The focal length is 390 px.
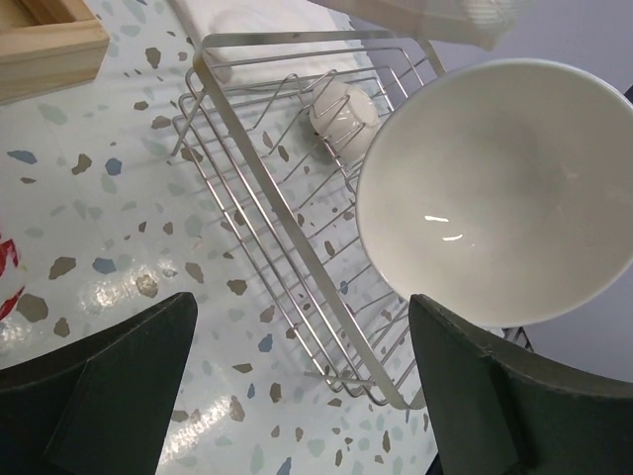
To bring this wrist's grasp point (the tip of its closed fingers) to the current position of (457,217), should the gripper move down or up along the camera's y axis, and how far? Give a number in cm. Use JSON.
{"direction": "up", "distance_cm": 3.6}

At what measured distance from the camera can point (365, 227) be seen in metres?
0.183

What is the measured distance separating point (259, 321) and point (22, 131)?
0.747 ft

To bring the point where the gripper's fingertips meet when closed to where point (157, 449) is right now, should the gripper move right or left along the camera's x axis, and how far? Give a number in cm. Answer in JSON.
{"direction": "left", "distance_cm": 4.1}

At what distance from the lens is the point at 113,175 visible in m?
0.299

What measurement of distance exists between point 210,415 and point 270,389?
2.24 inches

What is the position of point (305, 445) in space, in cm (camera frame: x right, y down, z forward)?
(-1.5, 17.9, 33.3)

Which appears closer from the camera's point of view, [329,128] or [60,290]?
[60,290]

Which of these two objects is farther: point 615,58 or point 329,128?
point 615,58

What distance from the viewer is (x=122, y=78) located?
33.0 cm

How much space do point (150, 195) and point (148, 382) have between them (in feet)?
0.784

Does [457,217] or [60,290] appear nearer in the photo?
[457,217]

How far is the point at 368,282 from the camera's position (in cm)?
45.9

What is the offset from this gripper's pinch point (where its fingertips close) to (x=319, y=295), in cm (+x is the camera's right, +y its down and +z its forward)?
(0.5, 3.2, 25.3)

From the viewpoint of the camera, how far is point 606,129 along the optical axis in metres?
0.143

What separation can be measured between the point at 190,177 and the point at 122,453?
283 mm

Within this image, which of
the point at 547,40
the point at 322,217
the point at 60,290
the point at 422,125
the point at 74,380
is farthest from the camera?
the point at 547,40

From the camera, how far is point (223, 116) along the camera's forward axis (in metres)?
0.255

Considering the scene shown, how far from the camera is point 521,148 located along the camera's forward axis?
0.171 m

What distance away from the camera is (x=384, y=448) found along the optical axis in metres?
0.392

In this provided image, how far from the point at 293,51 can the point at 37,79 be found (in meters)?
0.282

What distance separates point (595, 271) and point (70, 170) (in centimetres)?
33.0

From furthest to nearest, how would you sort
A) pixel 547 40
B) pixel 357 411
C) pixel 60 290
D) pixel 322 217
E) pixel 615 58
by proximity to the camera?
pixel 547 40
pixel 615 58
pixel 322 217
pixel 357 411
pixel 60 290

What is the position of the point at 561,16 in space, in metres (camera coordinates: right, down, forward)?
(0.328, -0.308, 0.524)

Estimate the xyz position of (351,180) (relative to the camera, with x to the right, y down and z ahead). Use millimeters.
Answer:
(37, -77, 497)

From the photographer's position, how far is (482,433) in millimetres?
84

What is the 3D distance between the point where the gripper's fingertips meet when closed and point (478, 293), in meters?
0.094
